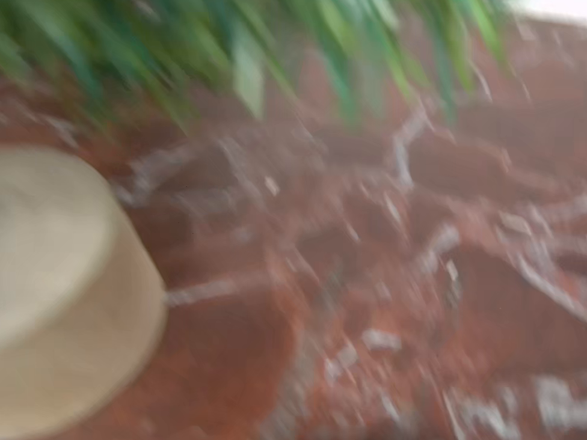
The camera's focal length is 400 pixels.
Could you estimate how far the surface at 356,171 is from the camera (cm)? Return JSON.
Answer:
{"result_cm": 22.6}
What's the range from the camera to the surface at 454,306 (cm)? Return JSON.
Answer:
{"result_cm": 16.8}
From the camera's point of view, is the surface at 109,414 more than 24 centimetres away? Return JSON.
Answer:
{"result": false}
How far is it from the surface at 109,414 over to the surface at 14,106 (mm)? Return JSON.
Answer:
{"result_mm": 191}
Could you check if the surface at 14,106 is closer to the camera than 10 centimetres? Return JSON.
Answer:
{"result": false}
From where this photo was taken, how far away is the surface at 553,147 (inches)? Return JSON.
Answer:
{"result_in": 9.0}
